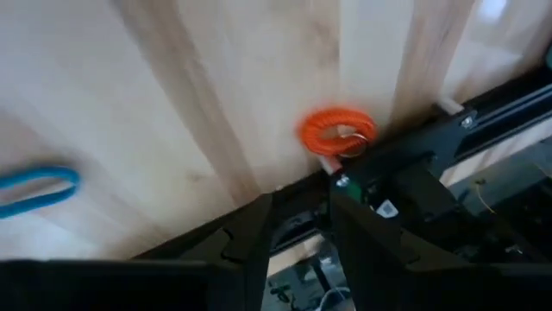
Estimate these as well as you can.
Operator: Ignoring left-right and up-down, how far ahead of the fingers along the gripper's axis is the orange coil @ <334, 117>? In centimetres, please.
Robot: Roughly 7.8 centimetres.
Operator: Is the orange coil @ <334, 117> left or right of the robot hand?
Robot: The orange coil @ <334, 117>? right.
